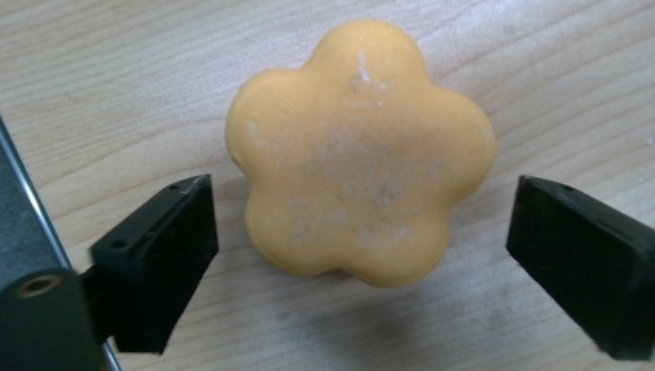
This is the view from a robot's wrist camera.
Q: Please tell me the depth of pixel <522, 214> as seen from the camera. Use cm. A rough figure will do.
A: That's 8 cm.
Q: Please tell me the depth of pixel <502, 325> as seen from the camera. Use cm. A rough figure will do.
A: Pixel <502, 325> sits about 11 cm away.
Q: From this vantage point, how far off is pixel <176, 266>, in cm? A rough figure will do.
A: I'd say 7 cm.
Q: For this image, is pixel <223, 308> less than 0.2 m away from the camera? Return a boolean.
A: true
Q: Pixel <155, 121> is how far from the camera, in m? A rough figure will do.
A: Depth: 0.11 m.
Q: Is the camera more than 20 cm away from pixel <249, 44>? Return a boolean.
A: false
